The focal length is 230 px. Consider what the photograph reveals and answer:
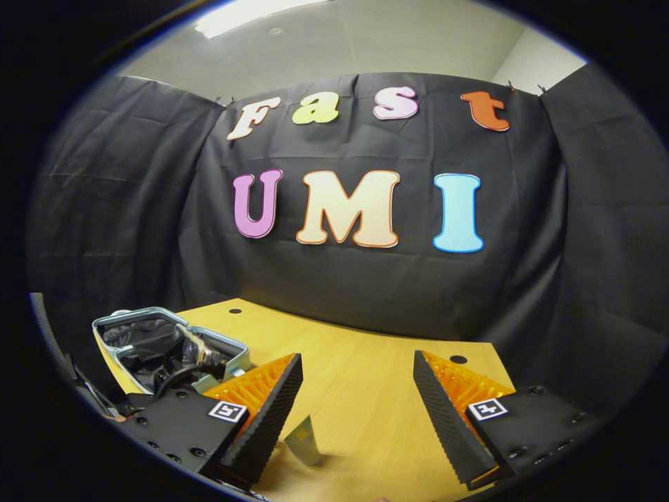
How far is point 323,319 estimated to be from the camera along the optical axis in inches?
31.33

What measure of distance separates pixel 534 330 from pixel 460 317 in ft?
1.160

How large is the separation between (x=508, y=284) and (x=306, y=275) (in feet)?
2.405

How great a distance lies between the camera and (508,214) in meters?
0.582

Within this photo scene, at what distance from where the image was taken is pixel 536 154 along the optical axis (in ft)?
1.713

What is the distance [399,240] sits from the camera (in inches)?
27.94

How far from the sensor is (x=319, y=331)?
0.708 m

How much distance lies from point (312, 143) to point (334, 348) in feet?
2.828

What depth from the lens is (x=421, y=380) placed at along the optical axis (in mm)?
117

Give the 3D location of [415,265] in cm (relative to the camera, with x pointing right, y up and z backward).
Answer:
(26.4, -5.2, -69.0)

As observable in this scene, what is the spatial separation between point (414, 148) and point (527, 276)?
67.0 centimetres

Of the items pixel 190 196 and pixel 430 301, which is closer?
pixel 430 301

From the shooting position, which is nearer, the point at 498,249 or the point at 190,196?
the point at 498,249

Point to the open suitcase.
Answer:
[171,341]

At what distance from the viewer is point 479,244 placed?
2.021ft

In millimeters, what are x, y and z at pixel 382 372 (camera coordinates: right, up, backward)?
(112, -347, -475)

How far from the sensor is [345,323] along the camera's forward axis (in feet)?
2.519
